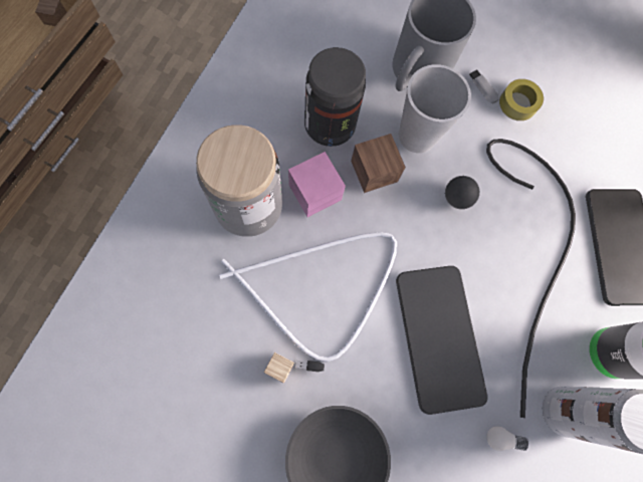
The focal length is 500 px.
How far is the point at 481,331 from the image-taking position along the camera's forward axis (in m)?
0.564

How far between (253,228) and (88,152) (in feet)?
3.688

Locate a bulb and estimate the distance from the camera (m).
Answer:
[505, 440], 0.512 m

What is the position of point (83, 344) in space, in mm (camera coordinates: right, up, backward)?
(-257, -112, -539)

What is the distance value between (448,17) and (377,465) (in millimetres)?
519

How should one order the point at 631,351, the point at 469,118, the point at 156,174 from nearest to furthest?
the point at 631,351 < the point at 156,174 < the point at 469,118

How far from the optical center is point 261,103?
0.625 metres

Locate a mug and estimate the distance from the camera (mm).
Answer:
(436, 27), 629 mm

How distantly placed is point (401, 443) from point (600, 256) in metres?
0.318

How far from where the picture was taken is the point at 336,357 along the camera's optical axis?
54.4 cm

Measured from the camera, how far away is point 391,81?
0.643 m

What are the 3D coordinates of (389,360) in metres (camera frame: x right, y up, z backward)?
(0.075, -0.133, -0.550)

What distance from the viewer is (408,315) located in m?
0.556

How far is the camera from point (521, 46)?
66.7 cm

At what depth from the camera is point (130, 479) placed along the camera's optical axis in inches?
19.94

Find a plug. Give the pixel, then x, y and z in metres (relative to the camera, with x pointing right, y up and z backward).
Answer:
[310,366], at (-0.011, -0.134, -0.534)

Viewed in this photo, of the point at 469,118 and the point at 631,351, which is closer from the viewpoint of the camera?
the point at 631,351

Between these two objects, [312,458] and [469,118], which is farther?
[469,118]

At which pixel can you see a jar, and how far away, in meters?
(240, 179), 0.459 meters

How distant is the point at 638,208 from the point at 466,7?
0.318 metres

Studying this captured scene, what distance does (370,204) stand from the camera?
0.597 meters
